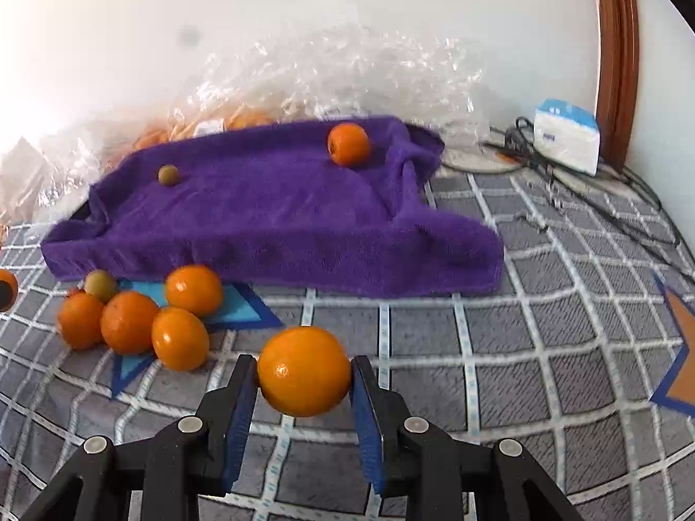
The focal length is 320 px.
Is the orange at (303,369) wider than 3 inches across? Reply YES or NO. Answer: NO
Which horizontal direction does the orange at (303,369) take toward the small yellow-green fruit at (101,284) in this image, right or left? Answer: left
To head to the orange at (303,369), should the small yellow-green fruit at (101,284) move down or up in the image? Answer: down
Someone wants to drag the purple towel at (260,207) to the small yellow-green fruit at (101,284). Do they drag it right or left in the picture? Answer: left
